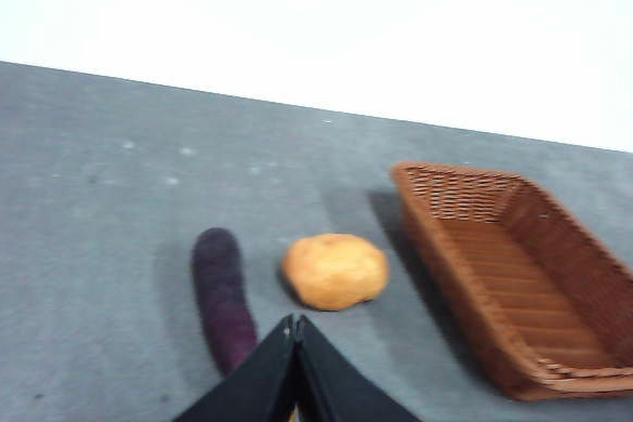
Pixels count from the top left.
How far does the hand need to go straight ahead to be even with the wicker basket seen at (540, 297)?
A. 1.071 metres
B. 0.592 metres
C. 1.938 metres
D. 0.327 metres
D. 0.327 metres

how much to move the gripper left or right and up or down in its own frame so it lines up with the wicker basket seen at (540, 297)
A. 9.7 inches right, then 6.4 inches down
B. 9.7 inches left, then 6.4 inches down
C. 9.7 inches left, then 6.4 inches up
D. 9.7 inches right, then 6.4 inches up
A. 9.7 inches right, then 6.4 inches down

